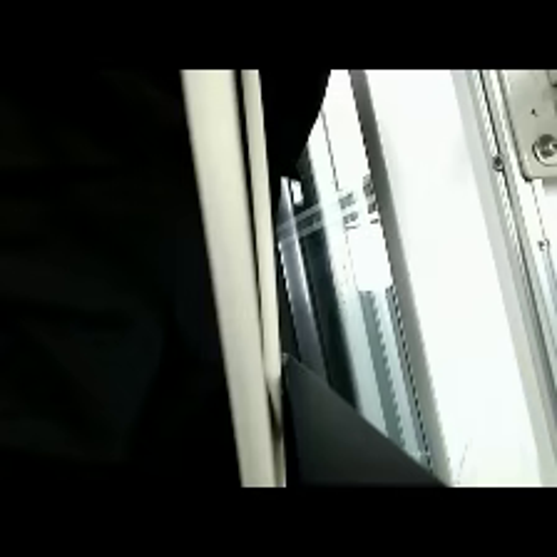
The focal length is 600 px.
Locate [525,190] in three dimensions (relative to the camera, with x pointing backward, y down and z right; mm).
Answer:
(-355, -58, 158)

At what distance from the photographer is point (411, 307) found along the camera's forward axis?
1.089 feet

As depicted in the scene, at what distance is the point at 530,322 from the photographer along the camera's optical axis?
1.164ft

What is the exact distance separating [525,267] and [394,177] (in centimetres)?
9.8

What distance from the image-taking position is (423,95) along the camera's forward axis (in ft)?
1.156

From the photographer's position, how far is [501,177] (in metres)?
0.359

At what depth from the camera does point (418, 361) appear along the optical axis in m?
0.329

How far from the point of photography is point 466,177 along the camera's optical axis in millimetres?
355

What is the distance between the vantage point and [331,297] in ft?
1.047

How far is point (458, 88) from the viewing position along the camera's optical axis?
0.360m

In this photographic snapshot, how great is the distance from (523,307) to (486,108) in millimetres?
122

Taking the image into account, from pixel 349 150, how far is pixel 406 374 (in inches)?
5.02

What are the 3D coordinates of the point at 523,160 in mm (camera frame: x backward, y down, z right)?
(-352, -75, 155)

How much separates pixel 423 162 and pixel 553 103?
93 mm

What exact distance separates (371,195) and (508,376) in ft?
0.434

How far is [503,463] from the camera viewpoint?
1.107ft

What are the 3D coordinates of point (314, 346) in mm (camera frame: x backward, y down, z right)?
(-315, 31, 29)

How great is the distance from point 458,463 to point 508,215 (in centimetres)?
14.8
